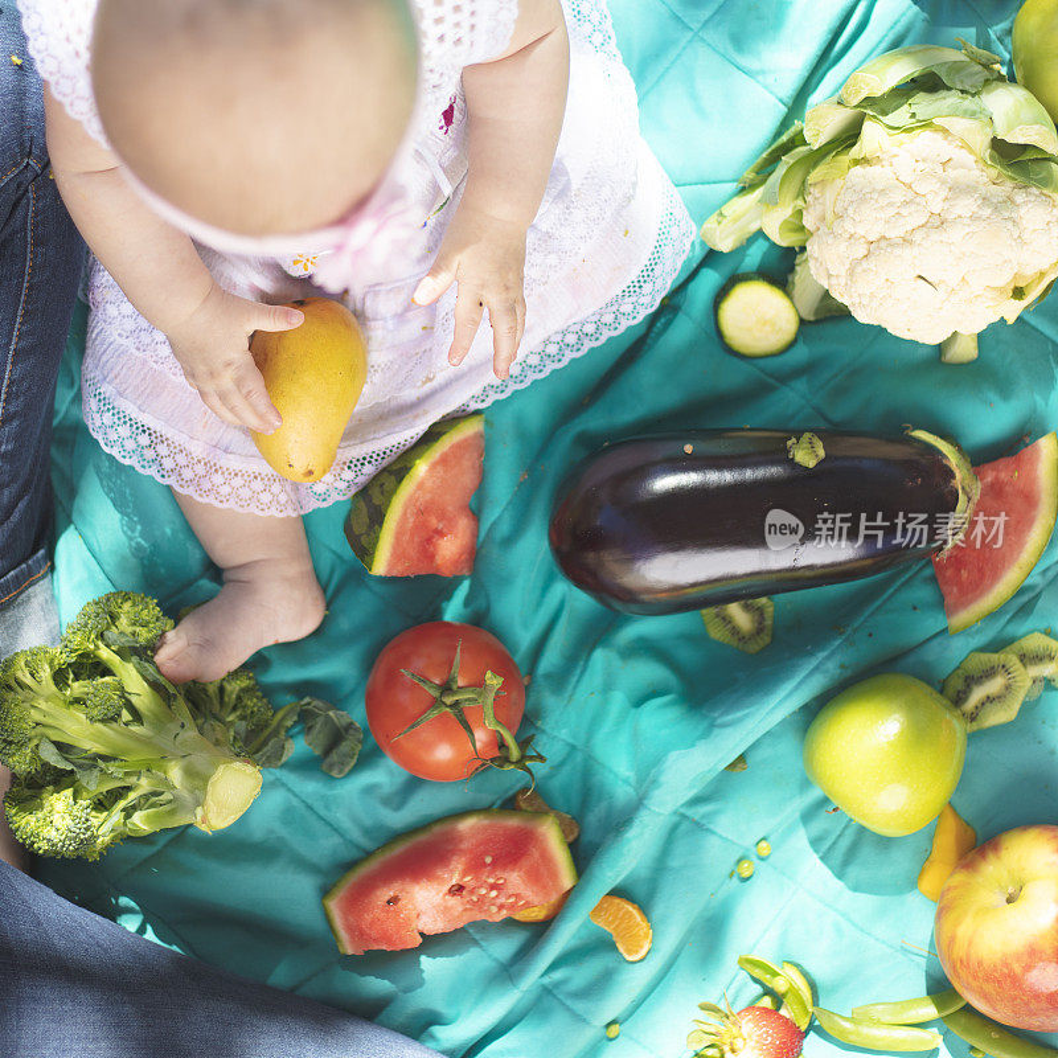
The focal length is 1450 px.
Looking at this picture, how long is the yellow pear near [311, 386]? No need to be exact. 82 mm.
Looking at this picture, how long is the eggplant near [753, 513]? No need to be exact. 210 mm.
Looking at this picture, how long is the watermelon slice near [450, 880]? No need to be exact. 127 mm.
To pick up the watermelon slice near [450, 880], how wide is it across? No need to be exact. 54 mm.
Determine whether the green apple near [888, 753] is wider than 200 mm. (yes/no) No.
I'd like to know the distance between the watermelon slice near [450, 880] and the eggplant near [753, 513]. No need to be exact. 242 mm.
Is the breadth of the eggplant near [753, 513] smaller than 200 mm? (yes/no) Yes.
